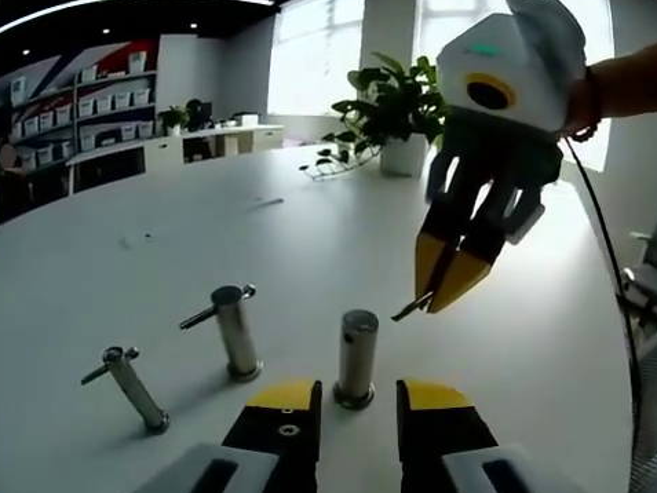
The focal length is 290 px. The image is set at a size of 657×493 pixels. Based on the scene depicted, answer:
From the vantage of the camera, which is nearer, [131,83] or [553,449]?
[553,449]

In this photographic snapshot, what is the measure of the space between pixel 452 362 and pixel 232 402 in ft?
0.521

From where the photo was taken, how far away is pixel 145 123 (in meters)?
3.964

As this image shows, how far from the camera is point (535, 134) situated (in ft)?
0.394

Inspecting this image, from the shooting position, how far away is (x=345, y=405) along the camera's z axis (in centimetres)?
16.1

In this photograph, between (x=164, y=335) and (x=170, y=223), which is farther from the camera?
(x=170, y=223)

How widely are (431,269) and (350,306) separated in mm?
105

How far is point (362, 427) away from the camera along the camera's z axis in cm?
14.7

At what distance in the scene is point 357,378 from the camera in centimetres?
15.1

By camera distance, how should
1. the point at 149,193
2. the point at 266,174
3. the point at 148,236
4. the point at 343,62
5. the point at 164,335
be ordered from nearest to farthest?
the point at 164,335
the point at 148,236
the point at 149,193
the point at 266,174
the point at 343,62

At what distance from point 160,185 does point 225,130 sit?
270.2cm

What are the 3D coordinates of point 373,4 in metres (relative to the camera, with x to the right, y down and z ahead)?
(0.404, -2.527, 2.229)

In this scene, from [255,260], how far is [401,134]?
523 millimetres

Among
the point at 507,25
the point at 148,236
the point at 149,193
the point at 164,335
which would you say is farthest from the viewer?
the point at 149,193

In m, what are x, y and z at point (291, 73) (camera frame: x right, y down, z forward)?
(-0.559, -2.393, 3.514)

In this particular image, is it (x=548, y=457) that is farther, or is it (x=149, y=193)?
(x=149, y=193)

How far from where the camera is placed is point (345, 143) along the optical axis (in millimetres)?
736

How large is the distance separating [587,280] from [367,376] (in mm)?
381

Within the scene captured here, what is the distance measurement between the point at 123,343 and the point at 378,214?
1.345ft

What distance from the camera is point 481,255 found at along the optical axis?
0.149 m

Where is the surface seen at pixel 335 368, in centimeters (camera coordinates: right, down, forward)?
(0.4, 8.5, 19.1)

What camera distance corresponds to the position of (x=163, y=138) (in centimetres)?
233.2

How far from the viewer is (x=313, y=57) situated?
124.11 inches
